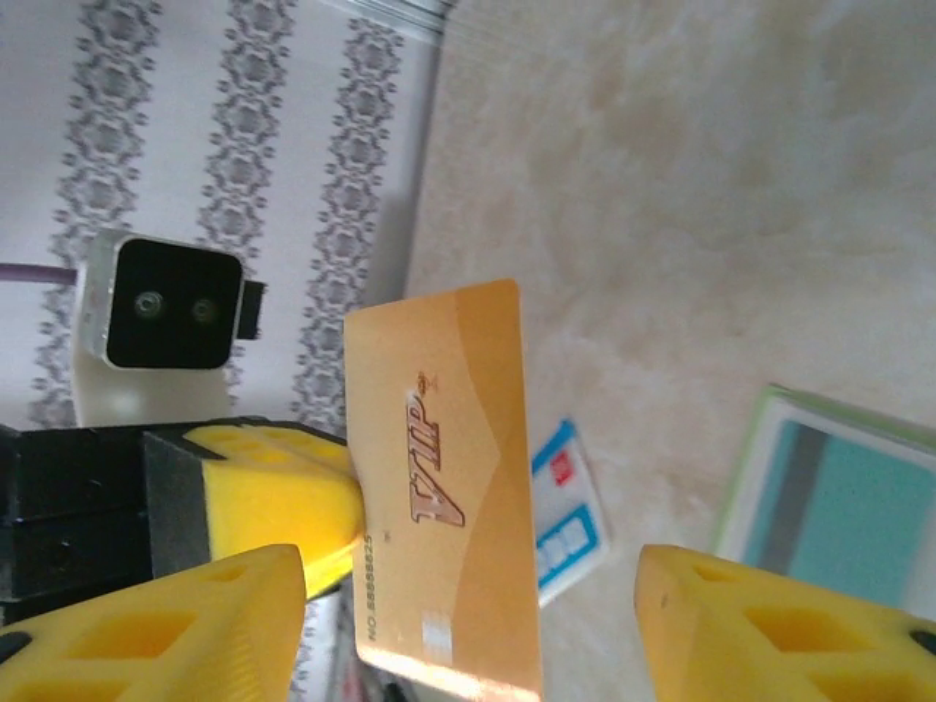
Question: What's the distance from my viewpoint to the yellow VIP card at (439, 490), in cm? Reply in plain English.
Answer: The range from the camera to the yellow VIP card at (439, 490) is 12.5 cm.

